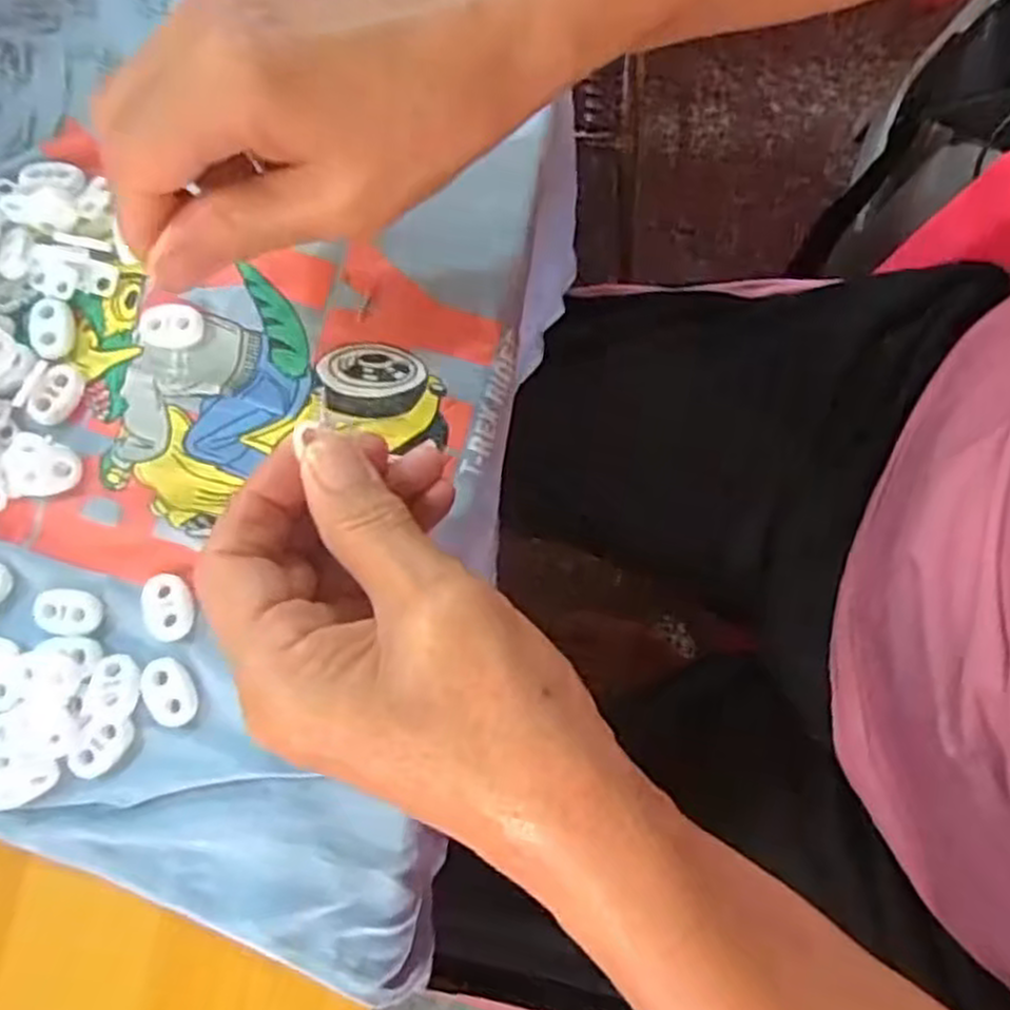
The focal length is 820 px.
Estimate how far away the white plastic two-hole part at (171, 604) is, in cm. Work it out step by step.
Opposite edges: (168, 573), (168, 643)
Actual size: about 2.3 cm
Apparent size = 643 - 573 = 70 px
Depth = focal length * actual size / apparent size = 820 * 2.3 / 70 = 26.9 cm
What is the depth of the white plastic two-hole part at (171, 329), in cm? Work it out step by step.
Opposite edges: (138, 326), (205, 326)
Actual size: about 2.4 cm
Apparent size = 205 - 138 = 67 px
Depth = focal length * actual size / apparent size = 820 * 2.4 / 67 = 29.4 cm
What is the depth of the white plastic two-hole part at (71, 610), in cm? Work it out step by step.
Opposite edges: (32, 612), (103, 612)
Actual size: about 2.4 cm
Apparent size = 103 - 32 = 71 px
Depth = focal length * actual size / apparent size = 820 * 2.4 / 71 = 27.7 cm
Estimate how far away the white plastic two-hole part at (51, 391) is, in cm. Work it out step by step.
Opposite edges: (74, 366), (37, 424)
Actual size: about 2.4 cm
Apparent size = sqrt((74 - 37)^2 + (424 - 366)^2) = 69 px
Depth = focal length * actual size / apparent size = 820 * 2.4 / 69 = 28.5 cm
